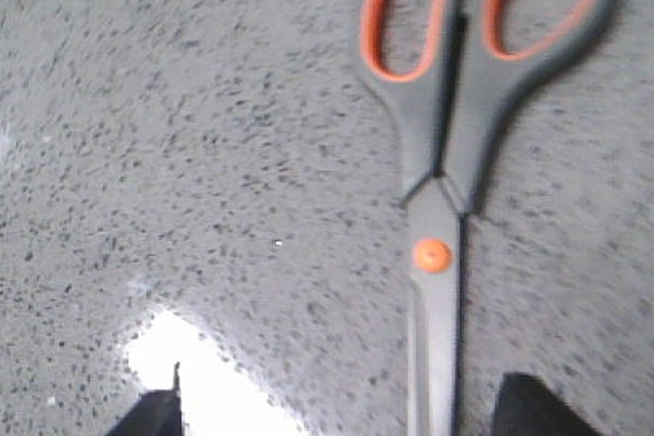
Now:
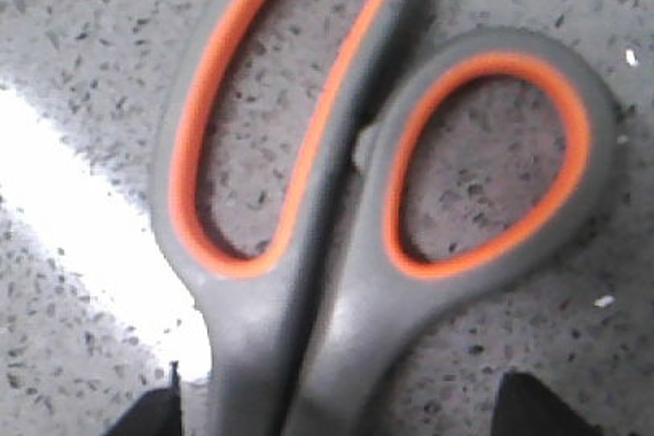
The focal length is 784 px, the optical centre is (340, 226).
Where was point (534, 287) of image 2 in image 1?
[585, 70]
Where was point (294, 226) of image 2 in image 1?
[434, 49]
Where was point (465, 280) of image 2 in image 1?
[537, 57]
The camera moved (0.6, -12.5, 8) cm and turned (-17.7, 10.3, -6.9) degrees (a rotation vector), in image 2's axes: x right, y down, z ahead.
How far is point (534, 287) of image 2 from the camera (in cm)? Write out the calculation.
In image 1: (585, 70)
Lens distortion: small
Corrected for the turn = (585, 70) rotated by (17.7, -10.3, 6.9) degrees = (488, -168)
Parallax in y = -168 − 287 = -455 px
Pixels from centre = -168 − 226 = -394 px
Depth = (focal length × move down − pixels from centre × move ahead) ÷ parallax = (784 × (-12.5) − (-394) × 8) ÷ (-455) = (-9800 − (-3152)) ÷ (-455) = -6648 ÷ (-455) = 14.6 cm
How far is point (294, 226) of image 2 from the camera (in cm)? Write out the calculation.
In image 1: (434, 49)
Lens distortion: small
Corrected for the turn = (434, 49) rotated by (17.7, -10.3, 6.9) degrees = (334, -225)
Parallax in y = -225 − 226 = -451 px
Pixels from centre = -225 − 226 = -451 px
Depth = (focal length × move down − pixels from centre × move ahead) ÷ parallax = (784 × (-12.5) − (-451) × 8) ÷ (-451) = (-9800 − (-3608)) ÷ (-451) = -6192 ÷ (-451) = 13.7 cm
